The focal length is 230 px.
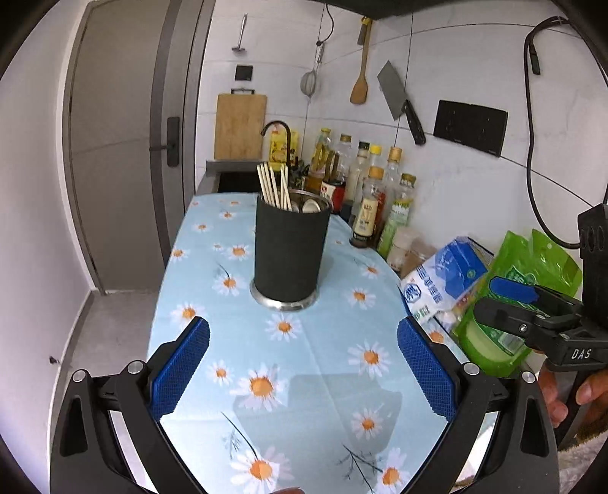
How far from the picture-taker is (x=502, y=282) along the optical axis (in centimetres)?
17.8

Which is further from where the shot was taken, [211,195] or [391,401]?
[211,195]

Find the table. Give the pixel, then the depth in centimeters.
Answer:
(331,380), 26.4 centimeters

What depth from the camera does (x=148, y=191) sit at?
110.5 centimetres

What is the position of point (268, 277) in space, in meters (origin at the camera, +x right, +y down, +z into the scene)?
(-0.055, 0.034, 0.346)

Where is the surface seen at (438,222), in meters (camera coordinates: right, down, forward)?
(0.283, -0.067, 0.440)

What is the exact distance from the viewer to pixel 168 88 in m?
0.84

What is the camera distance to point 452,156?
37.8 cm

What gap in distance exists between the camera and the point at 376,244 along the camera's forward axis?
0.58 m

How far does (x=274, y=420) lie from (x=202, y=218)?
0.55m

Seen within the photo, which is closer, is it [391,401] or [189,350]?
[189,350]

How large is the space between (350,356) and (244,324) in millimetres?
158

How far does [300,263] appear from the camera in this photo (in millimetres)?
330

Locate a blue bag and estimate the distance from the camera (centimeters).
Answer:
(443, 279), 36.8 centimeters

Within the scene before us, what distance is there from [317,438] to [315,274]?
0.24 metres

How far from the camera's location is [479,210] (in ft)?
1.11

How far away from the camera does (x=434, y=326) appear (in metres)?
0.36

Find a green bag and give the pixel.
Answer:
(532, 266)

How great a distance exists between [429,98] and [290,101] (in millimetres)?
905

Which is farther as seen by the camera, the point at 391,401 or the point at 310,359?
the point at 310,359

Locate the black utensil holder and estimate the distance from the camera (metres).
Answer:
(291, 253), 0.316 metres
